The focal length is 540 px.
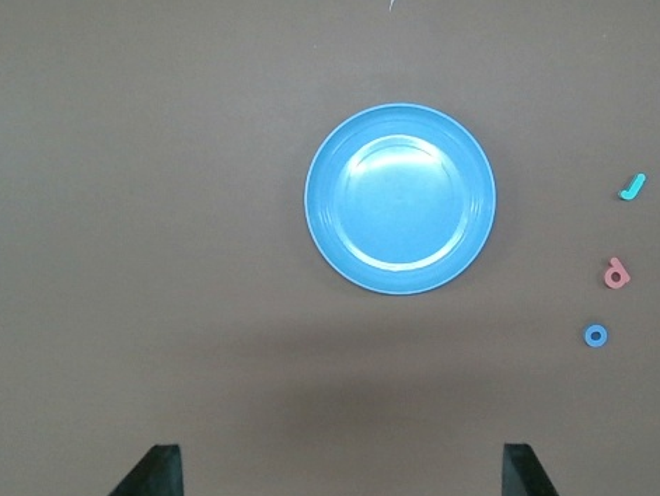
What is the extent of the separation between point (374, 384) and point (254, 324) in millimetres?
150

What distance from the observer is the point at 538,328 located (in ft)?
1.917

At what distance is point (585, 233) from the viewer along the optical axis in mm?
571

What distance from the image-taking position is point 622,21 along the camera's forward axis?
54.7cm

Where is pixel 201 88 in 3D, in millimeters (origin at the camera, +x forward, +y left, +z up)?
(590, 136, 169)

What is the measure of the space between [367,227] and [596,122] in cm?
27.1

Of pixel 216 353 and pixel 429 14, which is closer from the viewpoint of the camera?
pixel 429 14

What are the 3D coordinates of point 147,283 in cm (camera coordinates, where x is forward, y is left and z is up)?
(61.5, 19.8, -3.9)

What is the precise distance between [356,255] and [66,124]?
34.1cm

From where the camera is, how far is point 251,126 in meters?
0.590

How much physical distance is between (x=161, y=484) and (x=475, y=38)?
544 millimetres

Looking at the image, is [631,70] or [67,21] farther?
[67,21]

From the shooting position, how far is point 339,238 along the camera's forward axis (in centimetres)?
58.1

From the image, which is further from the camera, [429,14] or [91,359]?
[91,359]

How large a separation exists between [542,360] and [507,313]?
0.224 feet

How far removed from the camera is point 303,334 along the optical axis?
0.606 meters

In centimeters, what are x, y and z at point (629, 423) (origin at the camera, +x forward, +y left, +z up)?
(58.6, -34.1, -20.1)

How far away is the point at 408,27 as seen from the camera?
567 millimetres

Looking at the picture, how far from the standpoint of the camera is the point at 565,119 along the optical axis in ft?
1.843

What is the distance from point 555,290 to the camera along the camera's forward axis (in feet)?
1.899

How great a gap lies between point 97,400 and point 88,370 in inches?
1.38
